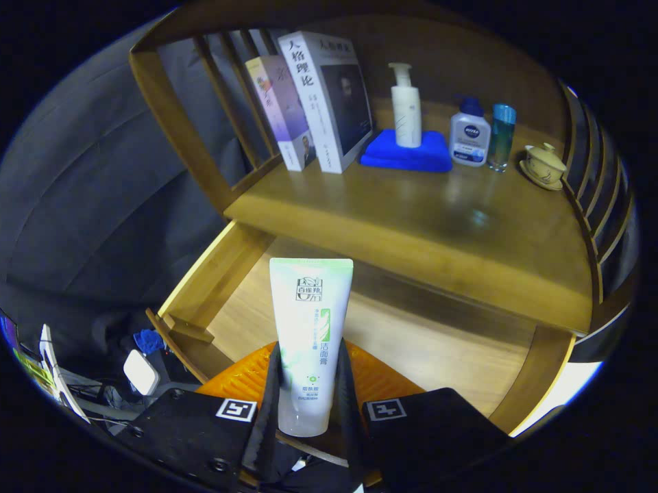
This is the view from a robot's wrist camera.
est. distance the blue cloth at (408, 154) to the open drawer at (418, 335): 0.282 meters
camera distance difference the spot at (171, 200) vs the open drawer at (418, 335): 0.431 meters
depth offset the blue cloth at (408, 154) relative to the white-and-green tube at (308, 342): 0.177 meters
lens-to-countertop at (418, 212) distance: 0.238 meters
